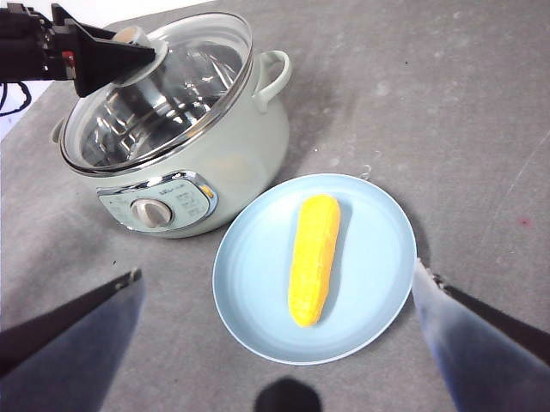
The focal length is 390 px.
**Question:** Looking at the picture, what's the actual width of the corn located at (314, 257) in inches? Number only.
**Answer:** 1.5

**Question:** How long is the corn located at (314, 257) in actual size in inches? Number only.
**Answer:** 5.1

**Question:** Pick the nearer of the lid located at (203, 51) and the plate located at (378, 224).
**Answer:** plate

